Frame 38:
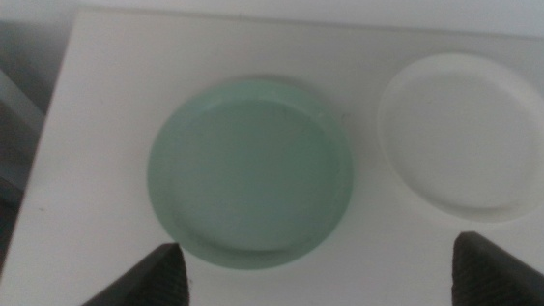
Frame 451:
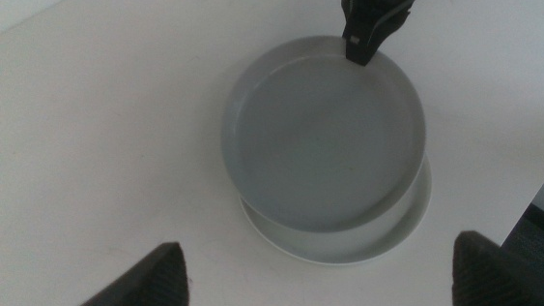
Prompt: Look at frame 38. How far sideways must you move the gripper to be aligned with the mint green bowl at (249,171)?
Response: left: 61 millimetres

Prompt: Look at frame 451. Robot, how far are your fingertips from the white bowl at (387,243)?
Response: about 277 millimetres

